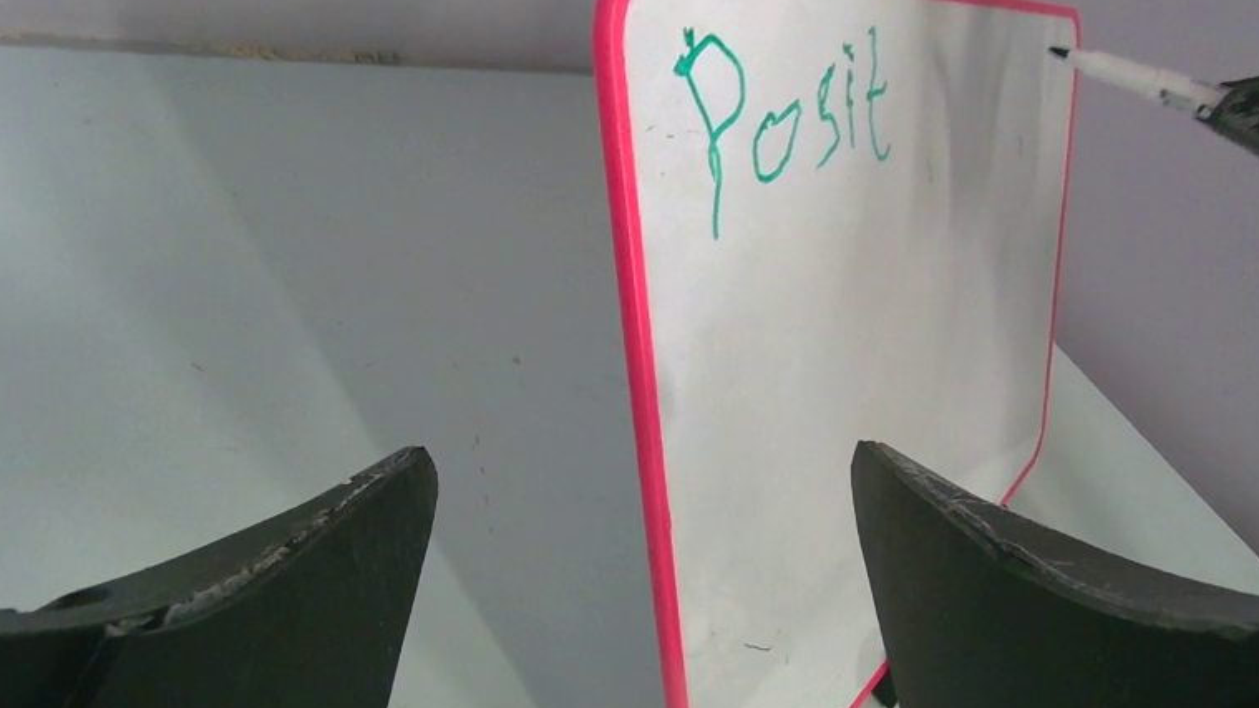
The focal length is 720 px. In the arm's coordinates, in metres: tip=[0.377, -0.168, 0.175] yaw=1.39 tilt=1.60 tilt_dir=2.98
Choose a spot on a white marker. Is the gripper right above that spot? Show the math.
White marker: at (1195, 96)
Going straight down, the gripper lands at: (446, 704)
Error right in the picture ≈ 0.169 m
Error up in the picture ≈ 0.149 m
Picture right, in the arm's axes = (cos(yaw), sin(yaw)) = (cos(1.39), sin(1.39)) = (0.180, 0.984)
Picture up, in the arm's axes = (-sin(yaw), cos(yaw)) = (-0.984, 0.180)
Move = error right × picture right + error up × picture up = 0.169 × (0.180, 0.984) + 0.149 × (-0.984, 0.180) = (-0.116, 0.193) m
Target = tip + move = (0.377, -0.168) + (-0.116, 0.193) = (0.261, 0.025) m
Length of the move = √((-0.116)² + 0.193²) = 0.225 m
Lined up (within 0.02 m)? 0.225 ≥ 0.02, so no
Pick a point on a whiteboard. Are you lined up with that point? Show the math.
Whiteboard: at (838, 105)
Going straight down, the gripper lands at: (446, 704)
Error right in the picture ≈ 0.056 m
Error up in the picture ≈ 0.140 m
Picture right, in the arm's axes = (cos(yaw), sin(yaw)) = (cos(1.39), sin(1.39)) = (0.180, 0.984)
Picture up, in the arm's axes = (-sin(yaw), cos(yaw)) = (-0.984, 0.180)
Move = error right × picture right + error up × picture up = 0.056 × (0.180, 0.984) + 0.140 × (-0.984, 0.180) = (-0.128, 0.080) m
Target = tip + move = (0.377, -0.168) + (-0.128, 0.080) = (0.249, -0.088) m
Length of the move = √((-0.128)² + 0.080²) = 0.151 m
Lined up (within 0.02 m)? 0.151 ≥ 0.02, so no
